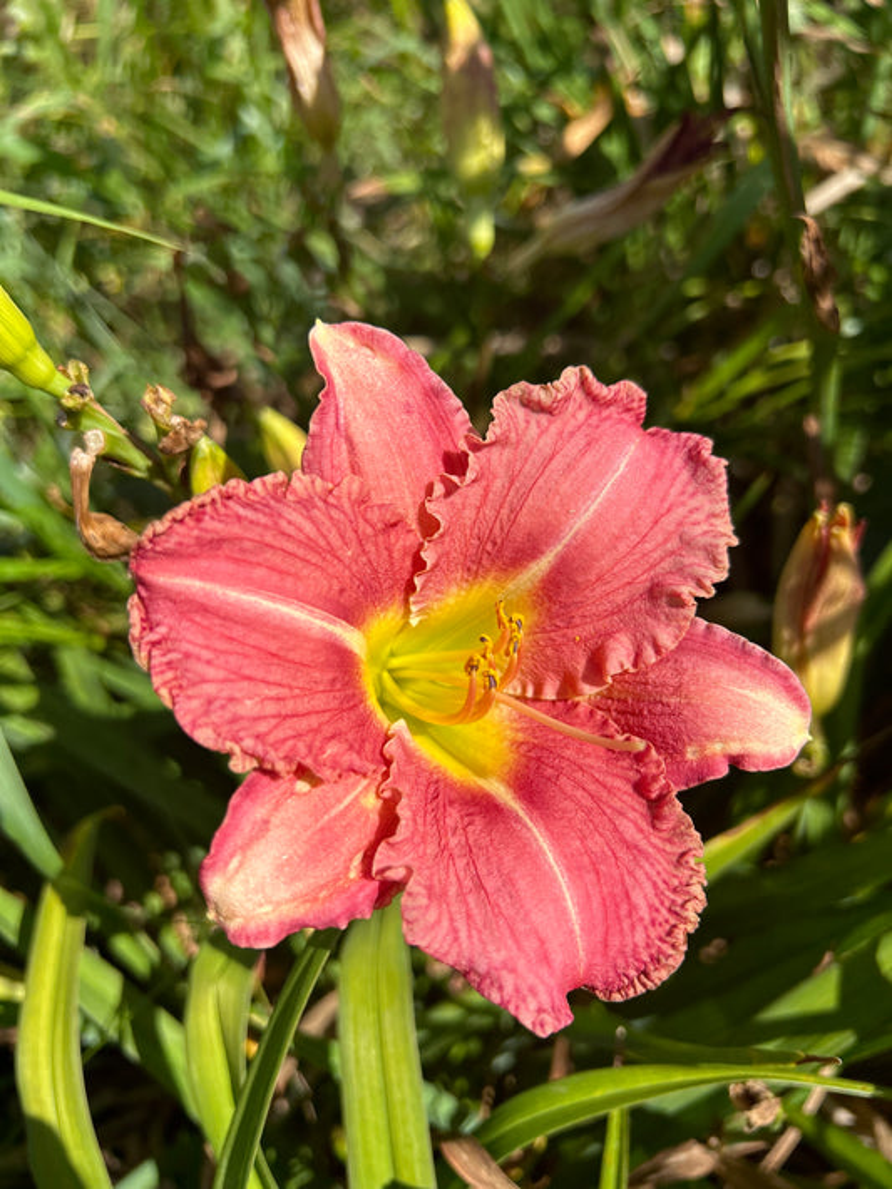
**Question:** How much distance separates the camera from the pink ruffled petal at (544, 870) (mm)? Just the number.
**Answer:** 245

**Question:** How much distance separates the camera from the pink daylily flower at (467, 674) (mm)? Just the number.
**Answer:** 268

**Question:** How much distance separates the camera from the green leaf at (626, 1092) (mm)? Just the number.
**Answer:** 250

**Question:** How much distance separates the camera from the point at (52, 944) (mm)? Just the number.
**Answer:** 269

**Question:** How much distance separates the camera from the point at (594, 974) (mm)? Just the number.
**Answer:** 242

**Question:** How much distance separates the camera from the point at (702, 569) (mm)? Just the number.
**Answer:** 260

